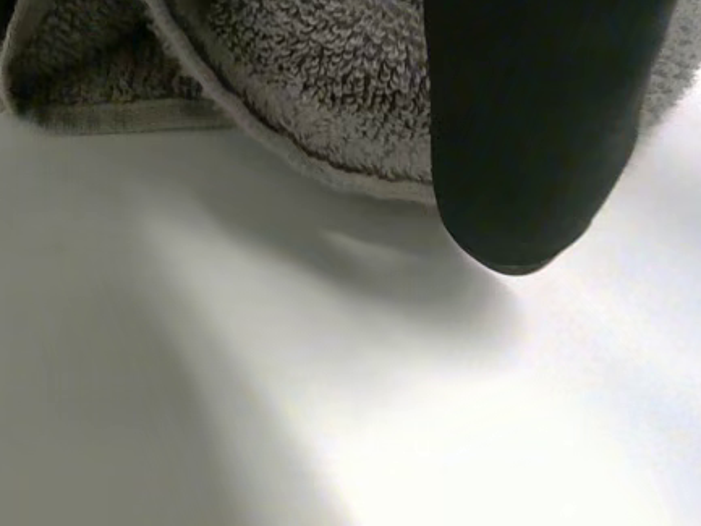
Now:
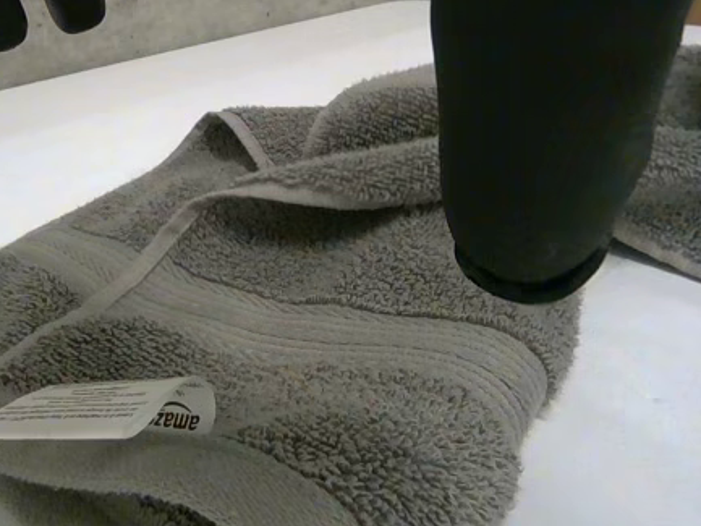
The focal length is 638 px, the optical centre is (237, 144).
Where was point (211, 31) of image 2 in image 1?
out of view
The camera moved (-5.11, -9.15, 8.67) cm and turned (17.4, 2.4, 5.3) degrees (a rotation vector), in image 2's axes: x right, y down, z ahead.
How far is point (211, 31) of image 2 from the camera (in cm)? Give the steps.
In image 1: out of view, so can't triangulate
Depth ≈ 76.1 cm
